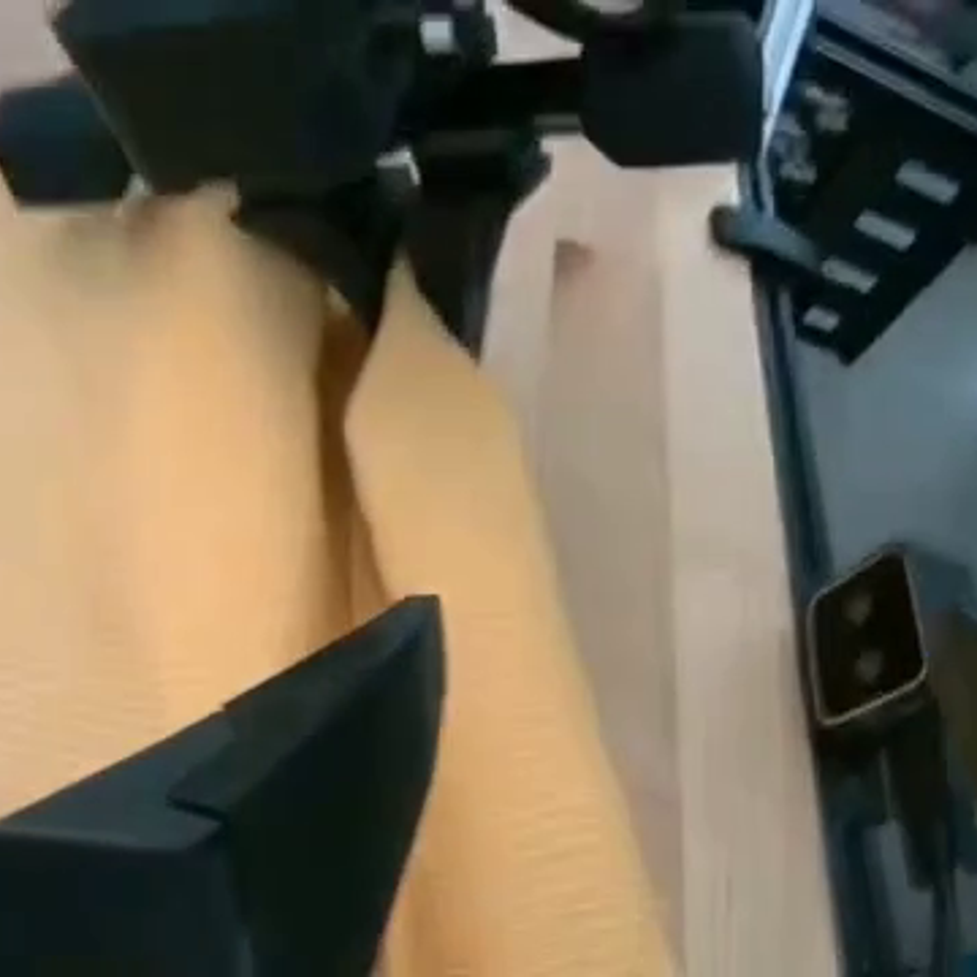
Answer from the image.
1. How far past the fingertips, in the pointing direction, is the cloth near [101, 479]? Give it in cm.
Roughly 10.4 centimeters
2. Align with the cloth near [101, 479]: left or right?
Left
